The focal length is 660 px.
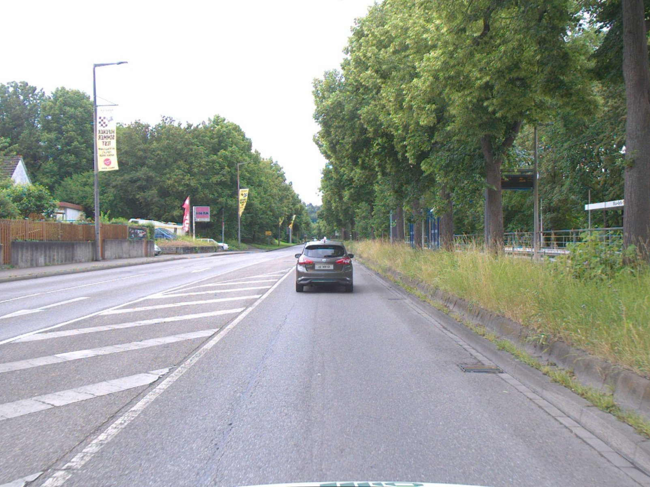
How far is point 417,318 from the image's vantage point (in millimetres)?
13249

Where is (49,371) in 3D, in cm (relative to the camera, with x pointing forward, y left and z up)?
(764, 318, -141)

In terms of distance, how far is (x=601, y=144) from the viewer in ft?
122

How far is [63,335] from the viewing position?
1044 centimetres

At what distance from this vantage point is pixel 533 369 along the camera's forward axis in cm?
727

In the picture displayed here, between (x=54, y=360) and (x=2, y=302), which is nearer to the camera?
(x=54, y=360)

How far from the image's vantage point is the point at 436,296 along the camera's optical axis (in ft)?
52.8

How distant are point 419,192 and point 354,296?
10521mm

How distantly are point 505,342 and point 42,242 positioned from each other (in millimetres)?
28480

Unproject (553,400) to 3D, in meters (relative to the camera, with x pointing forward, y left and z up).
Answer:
(6.41, -2.25, -1.47)

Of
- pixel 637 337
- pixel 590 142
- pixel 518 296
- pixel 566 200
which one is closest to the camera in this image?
pixel 637 337

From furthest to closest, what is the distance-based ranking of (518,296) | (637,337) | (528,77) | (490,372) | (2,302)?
1. (2,302)
2. (528,77)
3. (518,296)
4. (490,372)
5. (637,337)

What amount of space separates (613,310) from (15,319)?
10.6m

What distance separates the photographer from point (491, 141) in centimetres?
1851

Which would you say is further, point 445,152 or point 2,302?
point 445,152

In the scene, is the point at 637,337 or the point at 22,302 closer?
the point at 637,337

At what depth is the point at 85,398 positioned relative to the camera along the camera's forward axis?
6.29m

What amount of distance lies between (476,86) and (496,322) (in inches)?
208

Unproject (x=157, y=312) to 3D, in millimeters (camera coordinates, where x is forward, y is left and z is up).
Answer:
(13937, 3537, -1397)

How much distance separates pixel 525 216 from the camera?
6359 cm

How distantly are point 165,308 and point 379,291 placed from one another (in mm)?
7567

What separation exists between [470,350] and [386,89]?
985 centimetres

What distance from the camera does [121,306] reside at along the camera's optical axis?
1511 centimetres
